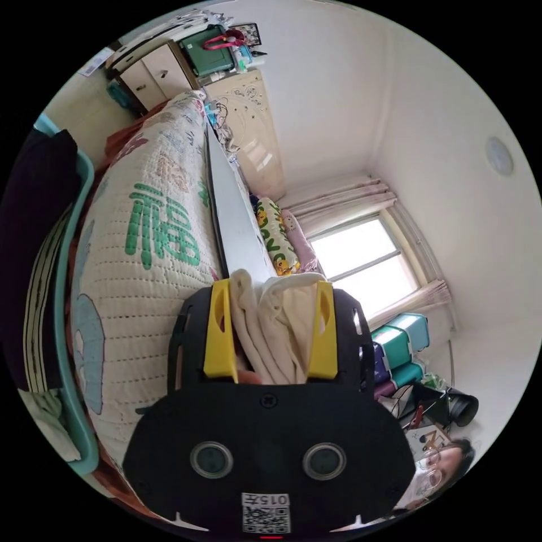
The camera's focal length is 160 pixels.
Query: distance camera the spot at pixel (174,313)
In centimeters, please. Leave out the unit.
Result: 14
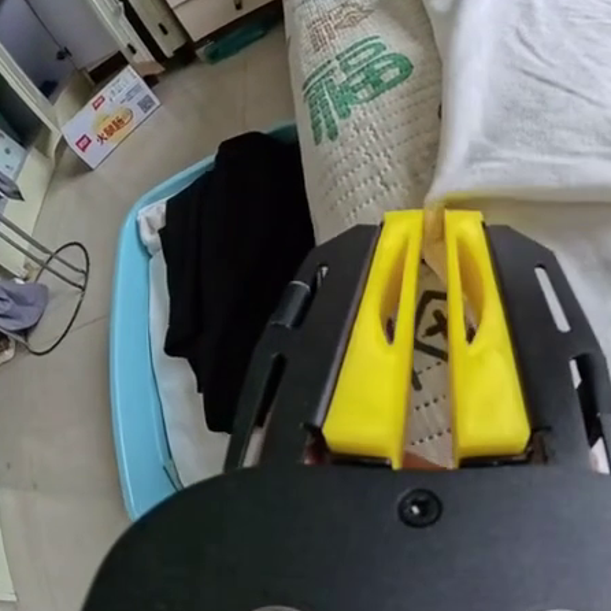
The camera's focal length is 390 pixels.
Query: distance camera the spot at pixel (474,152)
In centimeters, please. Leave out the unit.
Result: 20
